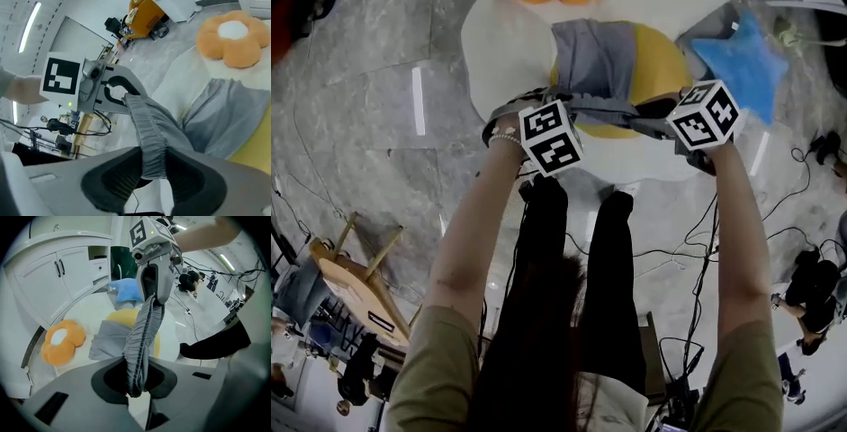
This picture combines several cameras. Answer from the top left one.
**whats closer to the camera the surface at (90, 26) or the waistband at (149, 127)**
The waistband at (149, 127), I think.

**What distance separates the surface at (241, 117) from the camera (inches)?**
About 6.3 in.

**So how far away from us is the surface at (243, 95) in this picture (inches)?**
About 6.7 in from the camera.

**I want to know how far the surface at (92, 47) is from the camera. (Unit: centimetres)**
The depth is 306.6 cm.

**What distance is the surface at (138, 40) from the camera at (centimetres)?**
Estimated at 211.9 cm.

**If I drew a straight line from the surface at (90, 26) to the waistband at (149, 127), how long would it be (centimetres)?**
Close to 390.6 cm.

